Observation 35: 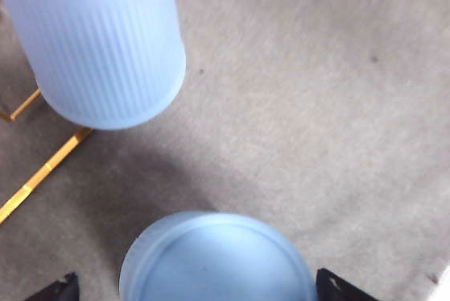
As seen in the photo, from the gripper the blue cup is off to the left.
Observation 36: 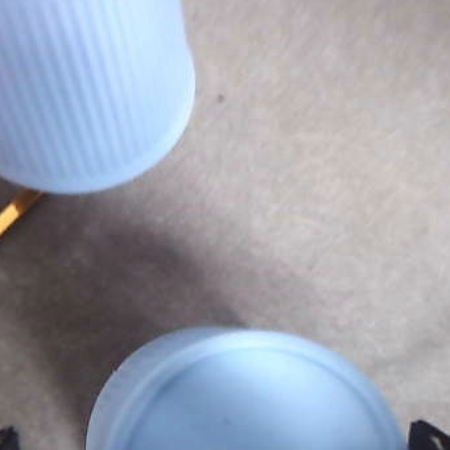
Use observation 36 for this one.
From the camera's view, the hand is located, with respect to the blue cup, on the right.
